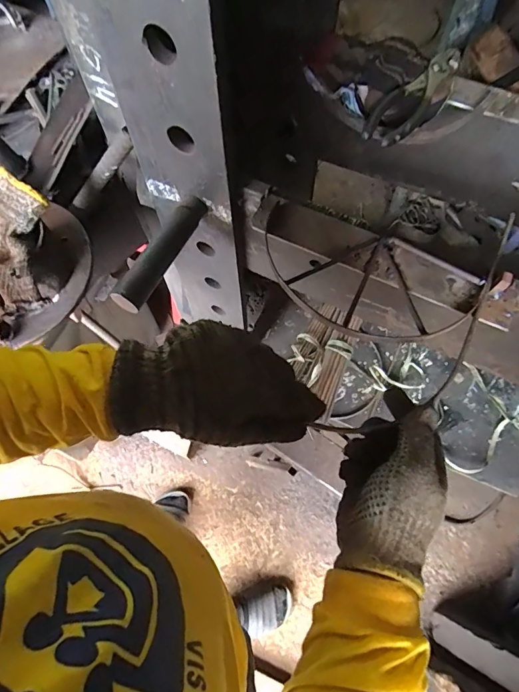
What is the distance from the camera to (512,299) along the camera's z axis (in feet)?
1.356

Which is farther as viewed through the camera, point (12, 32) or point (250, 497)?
point (250, 497)

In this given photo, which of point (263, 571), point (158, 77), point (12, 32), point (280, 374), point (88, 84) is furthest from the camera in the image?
point (263, 571)

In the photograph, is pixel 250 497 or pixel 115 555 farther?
pixel 250 497

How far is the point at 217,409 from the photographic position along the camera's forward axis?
0.321 metres

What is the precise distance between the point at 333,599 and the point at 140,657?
0.138 meters

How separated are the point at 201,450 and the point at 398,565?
1.060 meters

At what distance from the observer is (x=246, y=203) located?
0.510 meters

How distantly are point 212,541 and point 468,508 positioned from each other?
73.9 centimetres

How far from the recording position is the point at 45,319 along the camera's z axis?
556mm

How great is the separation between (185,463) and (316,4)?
3.716ft

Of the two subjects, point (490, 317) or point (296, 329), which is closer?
point (490, 317)

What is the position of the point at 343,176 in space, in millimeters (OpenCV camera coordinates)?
(319, -647, 1620)

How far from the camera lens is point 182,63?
0.358 meters

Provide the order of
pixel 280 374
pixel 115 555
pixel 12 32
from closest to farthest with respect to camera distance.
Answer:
pixel 115 555, pixel 280 374, pixel 12 32

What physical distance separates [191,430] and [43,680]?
16.5 centimetres

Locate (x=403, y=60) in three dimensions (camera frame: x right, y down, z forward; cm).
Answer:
(18.0, -35.6, 53.0)

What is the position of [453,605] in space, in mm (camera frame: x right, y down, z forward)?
(529, 709, 1156)

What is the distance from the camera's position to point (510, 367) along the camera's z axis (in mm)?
551

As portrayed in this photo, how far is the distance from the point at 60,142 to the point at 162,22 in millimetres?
438

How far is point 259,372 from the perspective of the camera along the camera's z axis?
0.337m

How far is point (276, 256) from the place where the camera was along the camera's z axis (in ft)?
1.945

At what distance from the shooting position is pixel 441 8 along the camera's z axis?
201.9cm
